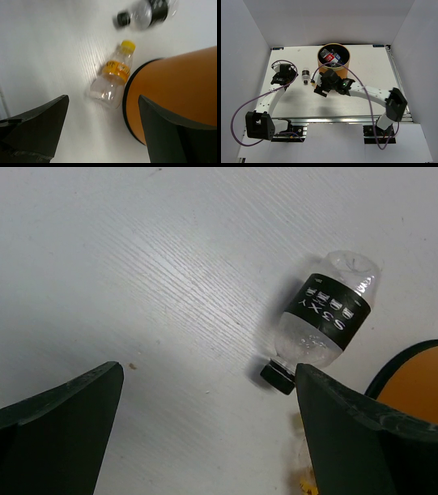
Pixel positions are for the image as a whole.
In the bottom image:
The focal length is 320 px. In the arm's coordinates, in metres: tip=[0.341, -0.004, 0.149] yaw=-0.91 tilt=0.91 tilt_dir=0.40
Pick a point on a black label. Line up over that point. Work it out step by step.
Black label: pixel (326, 319)
Going straight down, the gripper lands at: (164, 351)
Gap right in the picture ≈ 0.121 m
Gap up in the picture ≈ 0.028 m
Picture right, in the arm's axes = (cos(yaw), sin(yaw)) = (cos(-0.91), sin(-0.91)) = (0.614, -0.790)
Picture up, in the arm's axes = (-sin(yaw), cos(yaw)) = (0.790, 0.614)
Move = gap right × picture right + gap up × picture up = 0.121 × (0.614, -0.790) + 0.028 × (0.790, 0.614) = (0.096, -0.078) m
Goal = tip + move = (0.341, -0.004) + (0.096, -0.078) = (0.437, -0.082) m
Distance to move = √(0.096² + (-0.078)²) = 0.124 m
Lined up before moving (within 0.02 m)? 0.124 ≥ 0.02, so no
